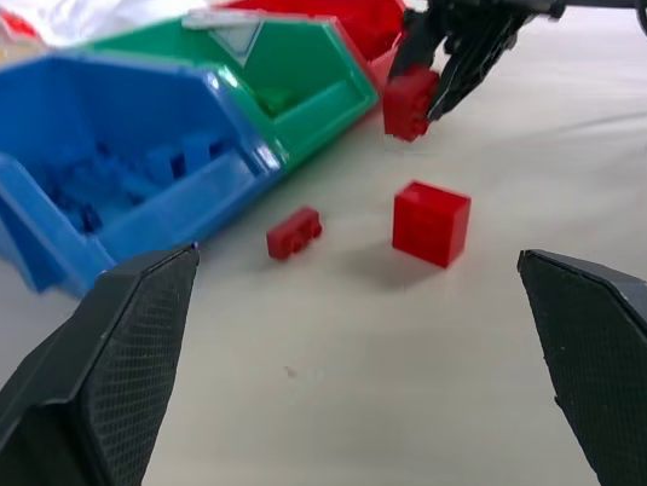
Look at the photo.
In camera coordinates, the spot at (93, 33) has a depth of 60.3 centimetres.
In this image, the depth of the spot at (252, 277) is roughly 24.6 centimetres.
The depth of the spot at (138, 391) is 7.1 centimetres.
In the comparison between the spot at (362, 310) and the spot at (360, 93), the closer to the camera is the spot at (362, 310).
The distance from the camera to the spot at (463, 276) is 23.5 centimetres.
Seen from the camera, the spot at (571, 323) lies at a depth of 8.2 centimetres.
